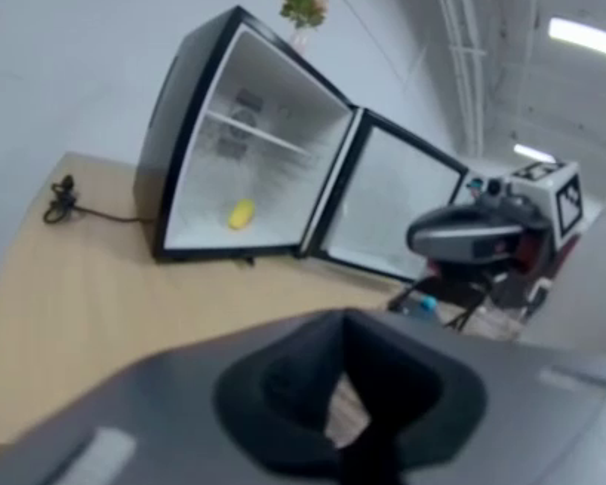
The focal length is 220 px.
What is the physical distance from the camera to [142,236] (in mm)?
463

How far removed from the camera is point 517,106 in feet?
7.527

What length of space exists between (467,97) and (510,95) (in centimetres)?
144.1

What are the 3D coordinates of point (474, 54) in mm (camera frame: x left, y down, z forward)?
(-1641, -1796, 1282)

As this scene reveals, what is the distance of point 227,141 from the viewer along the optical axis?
560mm

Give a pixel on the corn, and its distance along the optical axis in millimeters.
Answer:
(240, 212), 577 millimeters

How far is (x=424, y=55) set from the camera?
167.1 centimetres

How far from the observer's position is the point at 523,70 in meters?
1.591

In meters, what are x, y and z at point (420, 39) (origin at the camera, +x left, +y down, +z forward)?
(-1.152, -2.069, 1.498)

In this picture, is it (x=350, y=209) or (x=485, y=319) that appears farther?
(x=485, y=319)

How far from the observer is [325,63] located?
1.107 meters

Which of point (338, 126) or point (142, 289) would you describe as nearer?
point (142, 289)

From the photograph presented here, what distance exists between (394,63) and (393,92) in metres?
0.281

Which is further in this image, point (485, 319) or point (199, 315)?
point (485, 319)

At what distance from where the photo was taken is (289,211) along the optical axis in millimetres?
675

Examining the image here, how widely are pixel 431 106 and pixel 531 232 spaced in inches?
124.98

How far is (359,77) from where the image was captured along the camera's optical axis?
133.4 cm

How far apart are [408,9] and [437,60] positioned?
1.020 m
